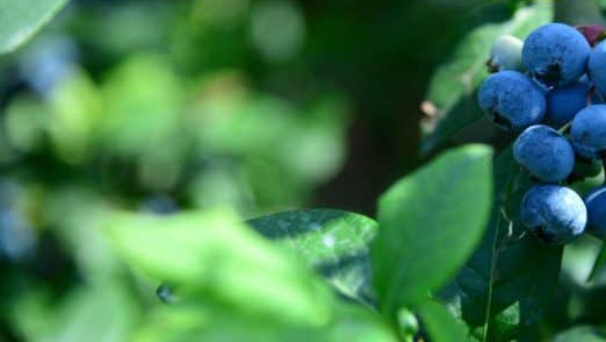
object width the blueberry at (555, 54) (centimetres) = 1.5
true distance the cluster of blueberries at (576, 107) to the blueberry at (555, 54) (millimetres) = 20
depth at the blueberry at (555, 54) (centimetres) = 34.3
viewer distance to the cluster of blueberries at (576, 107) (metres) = 0.358
